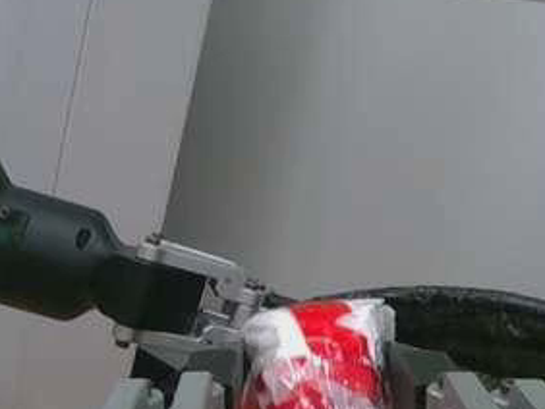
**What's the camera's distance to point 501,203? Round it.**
87 cm

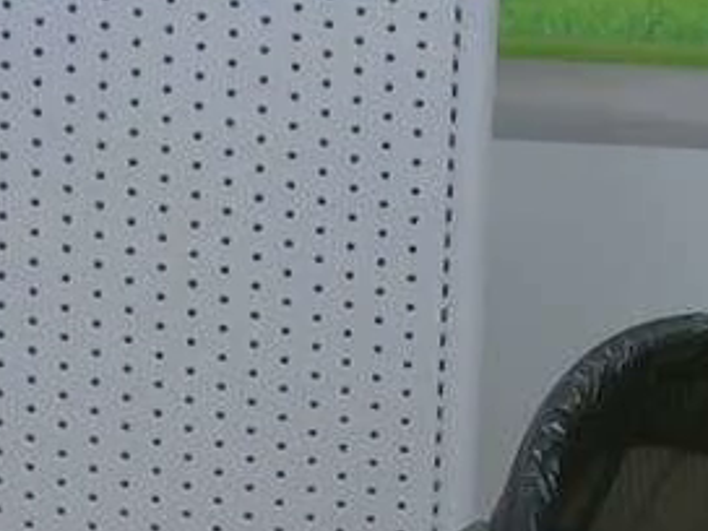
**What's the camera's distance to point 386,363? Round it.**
57 cm

